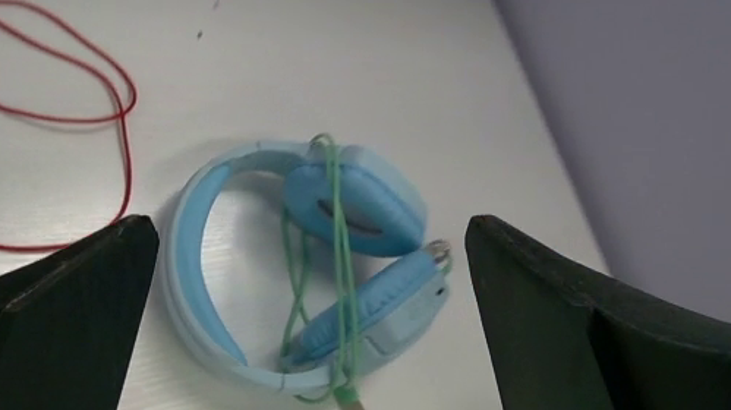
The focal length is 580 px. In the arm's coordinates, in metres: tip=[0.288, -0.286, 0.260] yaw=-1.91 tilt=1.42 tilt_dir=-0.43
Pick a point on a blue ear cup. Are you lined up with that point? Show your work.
Blue ear cup: at (387, 213)
Spot straight below the gripper: (95, 372)
Error right in the picture: about 0.168 m
Error up in the picture: about 0.115 m
Picture right, in the arm's axes = (cos(yaw), sin(yaw)) = (cos(-1.91), sin(-1.91)) = (-0.333, -0.943)
Picture up, in the arm's axes = (-sin(yaw), cos(yaw)) = (0.943, -0.333)
Move = error right * picture right + error up * picture up = 0.168 * (-0.333, -0.943) + 0.115 * (0.943, -0.333) = (0.053, -0.197) m
Goal = tip + move = (0.288, -0.286) + (0.053, -0.197) = (0.341, -0.483) m
Distance to move = sqrt(0.053^2 + (-0.197)^2) = 0.204 m
Lined up (within 0.02 m)? 0.204 >= 0.02, so no
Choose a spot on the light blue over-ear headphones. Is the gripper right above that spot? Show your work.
Light blue over-ear headphones: at (400, 300)
Spot straight below the gripper: (95, 372)
Error right in the picture: about 0.168 m
Error up in the picture: about 0.047 m
Picture right, in the arm's axes = (cos(yaw), sin(yaw)) = (cos(-1.91), sin(-1.91)) = (-0.333, -0.943)
Picture up, in the arm's axes = (-sin(yaw), cos(yaw)) = (0.943, -0.333)
Move = error right * picture right + error up * picture up = 0.168 * (-0.333, -0.943) + 0.047 * (0.943, -0.333) = (-0.012, -0.174) m
Goal = tip + move = (0.288, -0.286) + (-0.012, -0.174) = (0.276, -0.460) m
Distance to move = sqrt((-0.012)^2 + (-0.174)^2) = 0.174 m
Lined up (within 0.02 m)? 0.174 >= 0.02, so no
